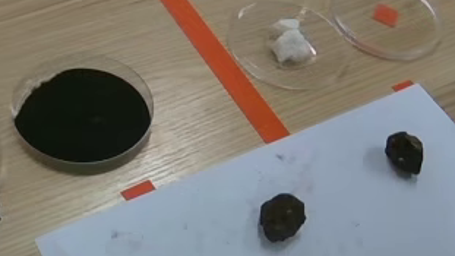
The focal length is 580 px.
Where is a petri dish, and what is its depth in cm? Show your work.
Pixel: (382, 15)
Endpoints: (331, 8), (441, 30)
Apparent size = sqrt((441 - 331)**2 + (30 - 8)**2) = 112 px
Actual size ~ 9.1 cm
Depth = focal length * actual size / apparent size = 580 * 9.1 / 112 = 47.1 cm
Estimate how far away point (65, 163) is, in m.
0.348
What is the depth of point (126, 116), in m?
0.366
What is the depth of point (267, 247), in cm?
33.4
